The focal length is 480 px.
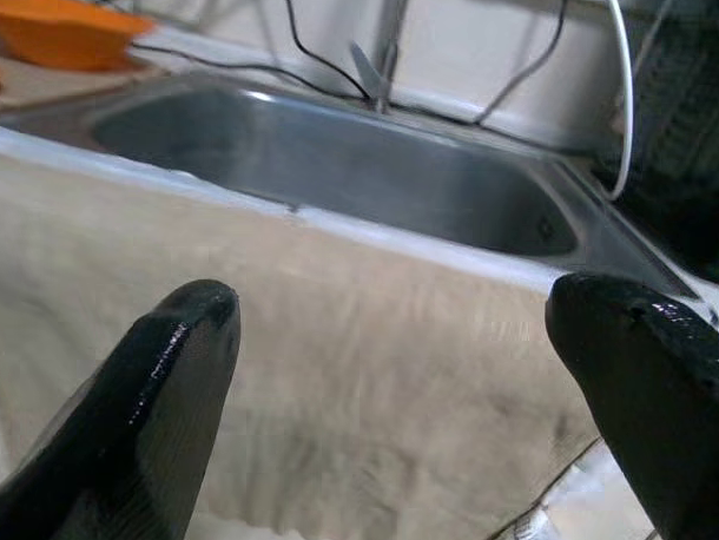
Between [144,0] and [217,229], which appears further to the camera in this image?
[144,0]

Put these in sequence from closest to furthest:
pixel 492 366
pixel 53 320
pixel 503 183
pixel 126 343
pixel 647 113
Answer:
pixel 126 343, pixel 492 366, pixel 53 320, pixel 647 113, pixel 503 183

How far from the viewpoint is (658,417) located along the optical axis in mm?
71

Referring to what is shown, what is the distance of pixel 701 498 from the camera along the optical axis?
0.064m

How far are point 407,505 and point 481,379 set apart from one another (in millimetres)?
136

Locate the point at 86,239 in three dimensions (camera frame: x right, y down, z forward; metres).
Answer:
(-0.148, -0.016, 0.256)

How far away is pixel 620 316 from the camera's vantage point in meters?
0.078

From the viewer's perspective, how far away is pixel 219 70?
2.394 feet

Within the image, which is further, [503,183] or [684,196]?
[503,183]

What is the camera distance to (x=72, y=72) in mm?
530

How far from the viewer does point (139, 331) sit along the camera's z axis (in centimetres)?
7.1

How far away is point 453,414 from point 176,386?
22.4 centimetres

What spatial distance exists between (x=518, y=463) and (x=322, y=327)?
0.500ft

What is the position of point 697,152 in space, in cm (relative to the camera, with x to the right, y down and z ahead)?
(31.1, -10.8, 43.2)

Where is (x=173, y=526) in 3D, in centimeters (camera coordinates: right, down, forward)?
(-2.8, 3.8, 7.1)

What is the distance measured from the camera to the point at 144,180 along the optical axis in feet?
0.989

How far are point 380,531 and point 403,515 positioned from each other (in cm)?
3.4

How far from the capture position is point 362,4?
2.289 ft

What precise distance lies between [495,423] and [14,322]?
29.4cm

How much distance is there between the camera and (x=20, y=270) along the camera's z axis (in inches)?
10.41

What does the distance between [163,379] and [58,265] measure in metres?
0.243

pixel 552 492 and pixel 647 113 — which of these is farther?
pixel 647 113

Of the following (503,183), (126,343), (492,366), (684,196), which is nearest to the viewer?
(126,343)
